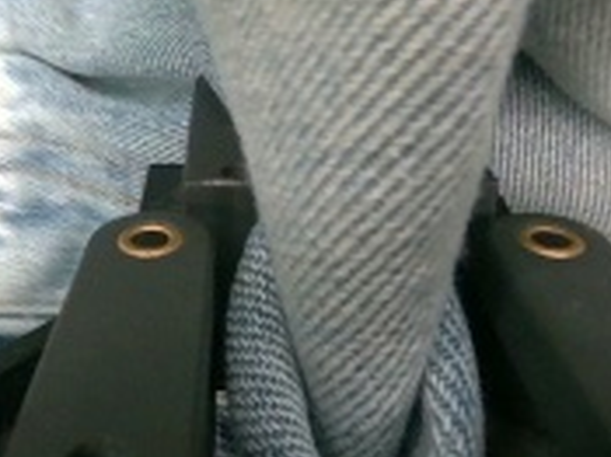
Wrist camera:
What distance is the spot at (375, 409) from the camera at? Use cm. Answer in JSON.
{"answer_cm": 7.7}
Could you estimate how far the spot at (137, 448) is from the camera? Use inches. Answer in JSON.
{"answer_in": 2.2}
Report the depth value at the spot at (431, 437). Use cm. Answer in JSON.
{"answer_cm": 7.7}
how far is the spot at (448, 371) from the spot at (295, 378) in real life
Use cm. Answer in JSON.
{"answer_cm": 1.5}
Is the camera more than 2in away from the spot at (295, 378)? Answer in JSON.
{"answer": true}
